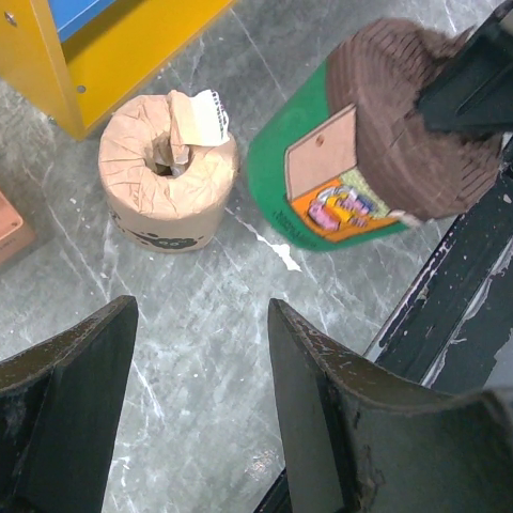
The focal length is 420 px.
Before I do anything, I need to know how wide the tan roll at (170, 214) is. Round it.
10cm.
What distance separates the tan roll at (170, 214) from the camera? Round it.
31cm.
